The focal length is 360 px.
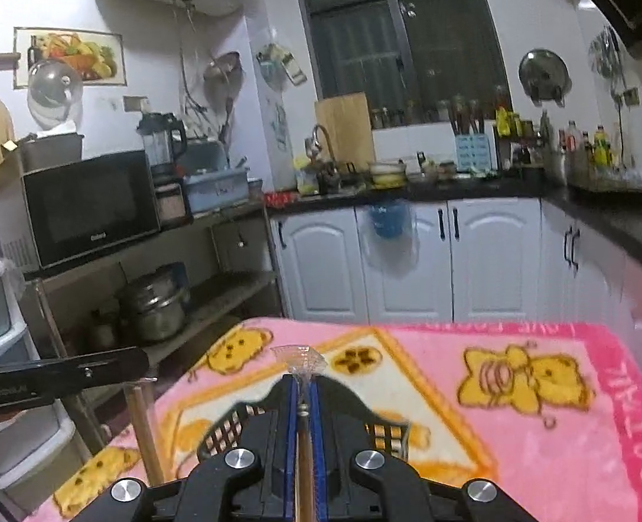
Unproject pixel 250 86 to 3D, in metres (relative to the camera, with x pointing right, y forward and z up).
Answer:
(-0.389, 1.880, 1.009)

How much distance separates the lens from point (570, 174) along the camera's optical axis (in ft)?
3.982

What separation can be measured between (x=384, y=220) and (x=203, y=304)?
83.5 centimetres

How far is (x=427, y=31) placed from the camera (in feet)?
5.965

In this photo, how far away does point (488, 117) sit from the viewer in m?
1.758

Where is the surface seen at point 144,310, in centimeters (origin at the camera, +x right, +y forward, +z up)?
(-58.1, 109.2, -15.5)

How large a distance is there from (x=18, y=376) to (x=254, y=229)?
170.1 centimetres

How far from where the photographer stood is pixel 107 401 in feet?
3.088

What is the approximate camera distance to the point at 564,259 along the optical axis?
1035 mm

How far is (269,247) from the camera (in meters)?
1.791

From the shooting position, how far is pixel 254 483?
6.9cm

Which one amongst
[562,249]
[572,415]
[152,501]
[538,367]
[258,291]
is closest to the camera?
[152,501]

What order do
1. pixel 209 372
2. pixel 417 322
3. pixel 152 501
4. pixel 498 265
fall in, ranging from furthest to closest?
pixel 417 322 → pixel 498 265 → pixel 209 372 → pixel 152 501

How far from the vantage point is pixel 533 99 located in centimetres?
160.5

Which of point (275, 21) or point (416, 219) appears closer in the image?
point (416, 219)

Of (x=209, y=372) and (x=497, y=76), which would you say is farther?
(x=497, y=76)

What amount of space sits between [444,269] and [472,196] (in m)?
0.345

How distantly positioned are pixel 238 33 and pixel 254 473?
7.413ft

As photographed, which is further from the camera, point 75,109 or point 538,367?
point 75,109

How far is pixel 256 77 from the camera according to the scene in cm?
188.3

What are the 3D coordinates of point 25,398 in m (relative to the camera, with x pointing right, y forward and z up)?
(-0.126, 0.108, -0.055)

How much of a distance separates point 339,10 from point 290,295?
1878mm

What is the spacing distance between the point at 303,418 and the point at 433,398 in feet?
1.417
